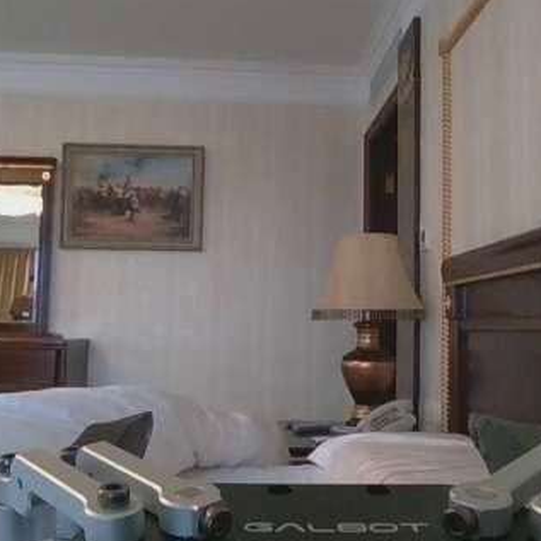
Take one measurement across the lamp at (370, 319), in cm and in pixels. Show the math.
Actual size ≈ 53.3 cm
Edge pixels: (341, 241), (393, 380)
Apparent size = √((393 - 341)² + (380 - 241)²) = 148 px
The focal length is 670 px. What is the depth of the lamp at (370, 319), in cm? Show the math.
Distance = focal length · actual size / apparent size = 670 · 53.3 / 148 = 241.3 cm
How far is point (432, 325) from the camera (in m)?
2.33
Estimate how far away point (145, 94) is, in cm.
364.8
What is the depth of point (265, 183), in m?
3.65
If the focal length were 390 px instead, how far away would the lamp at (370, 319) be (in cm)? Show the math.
Distance = focal length · actual size / apparent size = 390 · 53.3 / 148 = 140.5 cm
